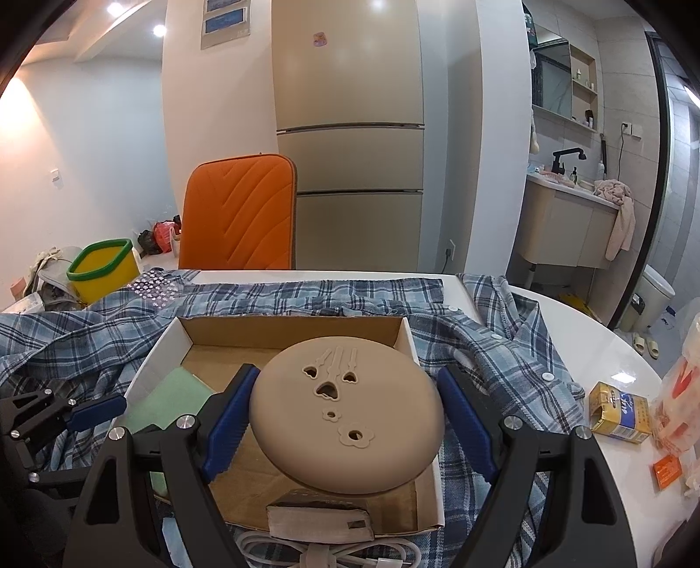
### Find the distance between the disc near 345,411 and the camera.
around 9.0 centimeters

### Find the distance between the box floor near 245,480 and the camera.
around 15.2 centimeters

### Find the distance between point 209,130 and the camera.
around 119.0 centimeters

### Find the distance between point 424,396 and the camera.
around 9.7 centimeters

### Find the distance between point 414,457 and the camera.
around 7.8 centimeters

### Find the distance between point 156,181 and the camera.
around 229.0 centimeters

